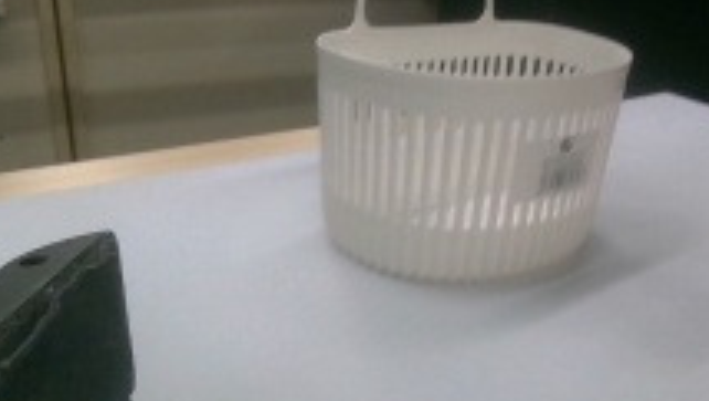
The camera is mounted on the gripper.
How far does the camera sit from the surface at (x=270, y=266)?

342mm

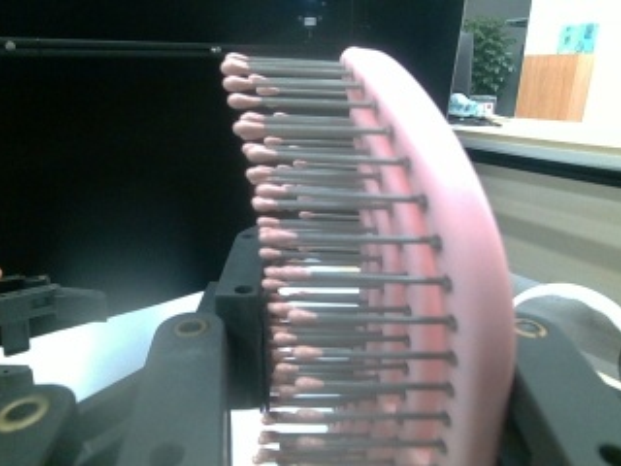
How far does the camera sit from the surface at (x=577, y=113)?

3604mm

